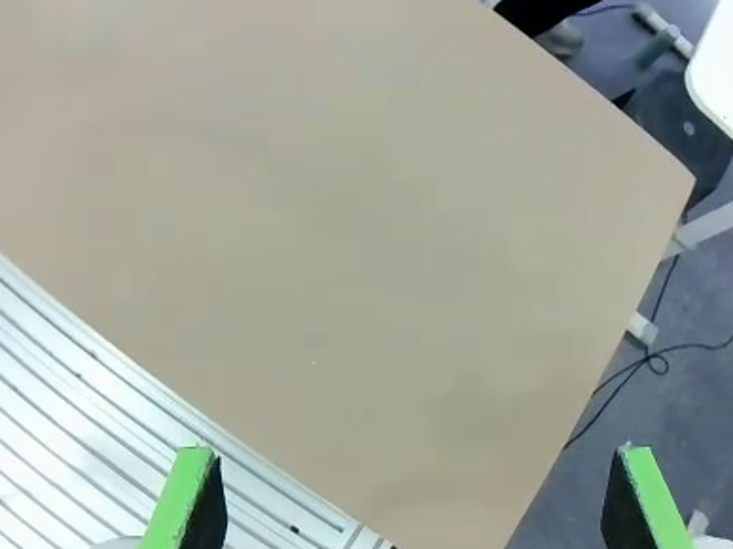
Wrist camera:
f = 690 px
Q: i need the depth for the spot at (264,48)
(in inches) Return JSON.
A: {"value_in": 29.2}
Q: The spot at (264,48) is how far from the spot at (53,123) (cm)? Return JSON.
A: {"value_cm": 24.7}
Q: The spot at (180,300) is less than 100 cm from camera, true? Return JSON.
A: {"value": true}
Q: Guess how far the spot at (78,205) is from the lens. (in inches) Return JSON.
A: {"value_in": 25.8}
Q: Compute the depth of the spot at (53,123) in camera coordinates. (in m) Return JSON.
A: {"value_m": 0.669}
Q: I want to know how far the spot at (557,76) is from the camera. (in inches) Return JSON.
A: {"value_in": 32.5}
